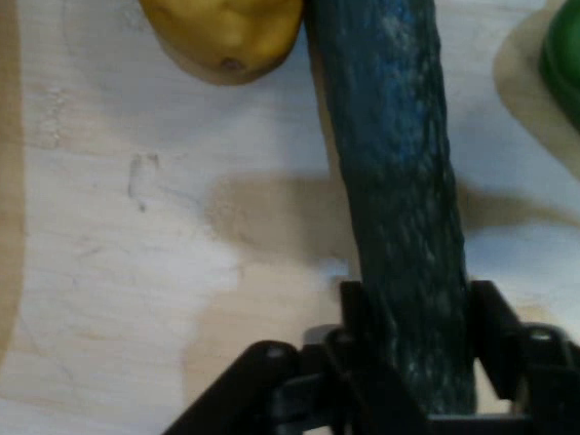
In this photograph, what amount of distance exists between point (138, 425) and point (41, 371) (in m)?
0.042

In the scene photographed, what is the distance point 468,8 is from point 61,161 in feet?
0.522

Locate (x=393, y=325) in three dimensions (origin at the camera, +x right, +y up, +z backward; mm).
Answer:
(30, -31, -178)

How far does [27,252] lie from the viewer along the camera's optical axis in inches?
9.42

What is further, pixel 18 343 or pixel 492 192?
pixel 18 343

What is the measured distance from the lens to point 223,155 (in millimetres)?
229

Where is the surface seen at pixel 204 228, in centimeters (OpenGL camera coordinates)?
(-3.1, -0.4, -22.9)

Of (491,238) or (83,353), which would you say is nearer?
(491,238)

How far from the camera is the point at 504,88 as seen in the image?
21.4 cm

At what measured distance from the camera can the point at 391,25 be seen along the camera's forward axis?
0.177 meters

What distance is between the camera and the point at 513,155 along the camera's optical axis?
213 millimetres

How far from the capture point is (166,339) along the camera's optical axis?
231 millimetres

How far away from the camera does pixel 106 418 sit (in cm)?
23.3

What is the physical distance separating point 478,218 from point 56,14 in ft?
0.572

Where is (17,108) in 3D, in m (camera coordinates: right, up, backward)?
(-0.104, 0.042, -0.241)

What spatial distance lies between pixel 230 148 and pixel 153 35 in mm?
52

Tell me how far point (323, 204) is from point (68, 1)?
0.410 feet

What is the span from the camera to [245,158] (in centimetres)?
22.7

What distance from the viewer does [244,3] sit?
0.584 ft

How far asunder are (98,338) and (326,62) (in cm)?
13.2

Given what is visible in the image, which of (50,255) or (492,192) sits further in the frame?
(50,255)
